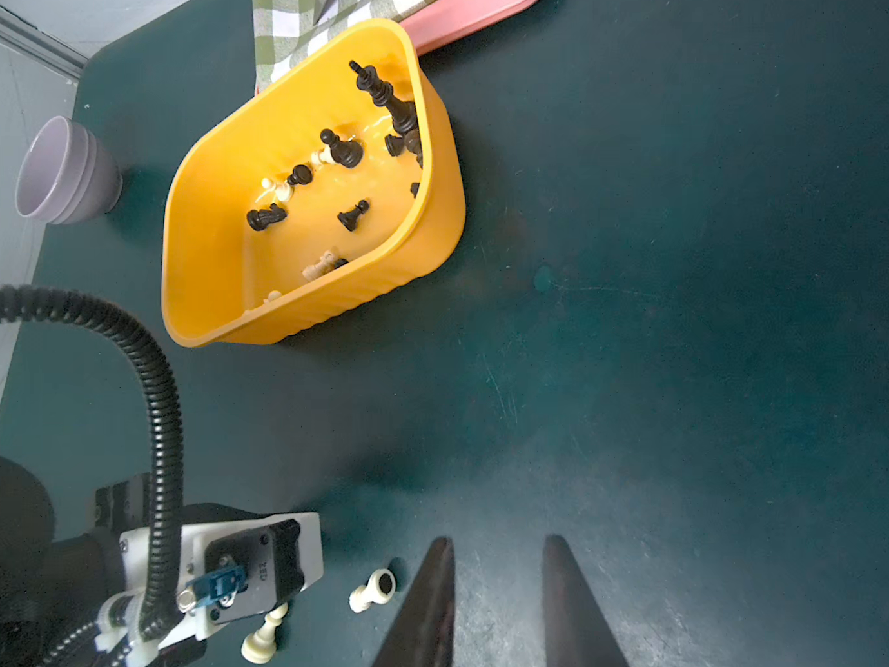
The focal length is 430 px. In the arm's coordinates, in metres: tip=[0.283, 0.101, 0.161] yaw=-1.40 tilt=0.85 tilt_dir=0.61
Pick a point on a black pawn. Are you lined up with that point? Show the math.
Black pawn: pixel (349, 217)
Where the gripper would land if lowered vertically: (612, 502)
Offset right in the picture ≈ -0.185 m
Offset up in the picture ≈ 0.188 m
Picture right, in the arm's axes = (cos(yaw), sin(yaw)) = (cos(-1.40), sin(-1.40)) = (0.170, -0.985)
Picture up, in the arm's axes = (-sin(yaw), cos(yaw)) = (0.985, 0.170)
Move = offset right * picture right + offset up * picture up = -0.185 * (0.170, -0.985) + 0.188 * (0.985, 0.170) = (0.154, 0.214) m
Target = tip + move = (0.283, 0.101) + (0.154, 0.214) = (0.437, 0.315) m
Distance to move = sqrt(0.154^2 + 0.214^2) = 0.264 m
Lined up (within 0.02 m)? 0.264 >= 0.02, so no
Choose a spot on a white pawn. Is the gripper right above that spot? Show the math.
White pawn: pixel (379, 591)
Where the gripper would land if lowered vertically: (612, 502)
Offset right in the picture ≈ -0.141 m
Offset up in the picture ≈ -0.053 m
Picture right, in the arm's axes = (cos(yaw), sin(yaw)) = (cos(-1.40), sin(-1.40)) = (0.170, -0.985)
Picture up, in the arm's axes = (-sin(yaw), cos(yaw)) = (0.985, 0.170)
Move = offset right * picture right + offset up * picture up = -0.141 * (0.170, -0.985) + (-0.053) * (0.985, 0.170) = (-0.076, 0.130) m
Target = tip + move = (0.283, 0.101) + (-0.076, 0.130) = (0.207, 0.231) m
Distance to move = sqrt((-0.076)^2 + 0.130^2) = 0.151 m
Lined up (within 0.02 m)? 0.151 >= 0.02, so no
